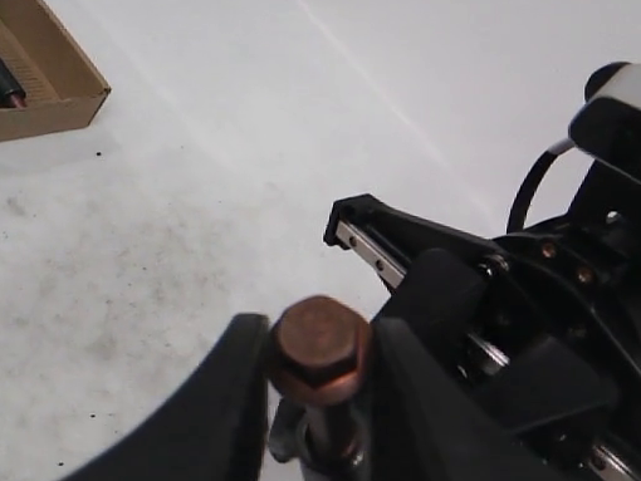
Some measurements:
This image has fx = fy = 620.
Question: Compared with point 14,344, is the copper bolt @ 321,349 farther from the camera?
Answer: No

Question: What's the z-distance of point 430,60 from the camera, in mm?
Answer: Around 777 mm

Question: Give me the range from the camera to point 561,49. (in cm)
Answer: Around 68.7 cm

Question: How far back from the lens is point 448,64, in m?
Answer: Around 0.766 m

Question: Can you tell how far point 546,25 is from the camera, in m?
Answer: Around 0.688 m

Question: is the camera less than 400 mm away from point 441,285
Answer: Yes

